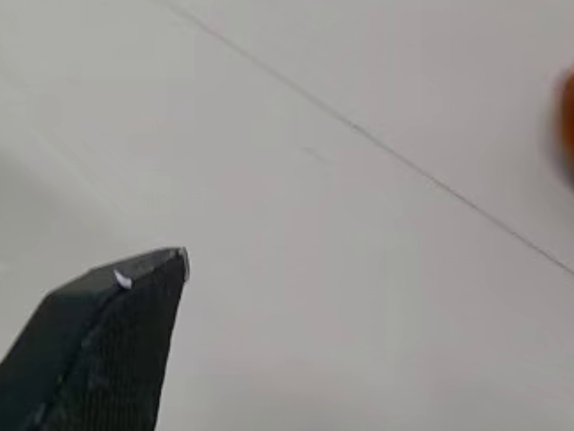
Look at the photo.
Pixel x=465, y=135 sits 11.9 inches from the camera.
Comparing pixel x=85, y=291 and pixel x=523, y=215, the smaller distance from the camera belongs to pixel x=85, y=291.
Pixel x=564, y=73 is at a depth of 13.0 inches.
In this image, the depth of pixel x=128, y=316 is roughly 3.2 inches.
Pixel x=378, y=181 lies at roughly 11.2 inches from the camera.
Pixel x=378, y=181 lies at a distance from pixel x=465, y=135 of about 2.0 inches.
